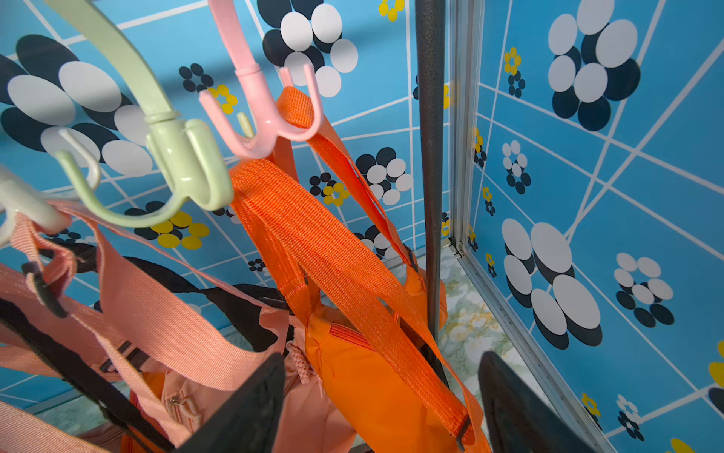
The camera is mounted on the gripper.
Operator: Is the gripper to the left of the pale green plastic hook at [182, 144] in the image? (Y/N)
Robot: N
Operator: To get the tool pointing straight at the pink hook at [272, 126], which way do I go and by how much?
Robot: 56 mm to the left, then 70 mm up
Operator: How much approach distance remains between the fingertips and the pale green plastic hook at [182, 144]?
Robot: 60 mm
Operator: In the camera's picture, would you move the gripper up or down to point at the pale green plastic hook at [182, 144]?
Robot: up
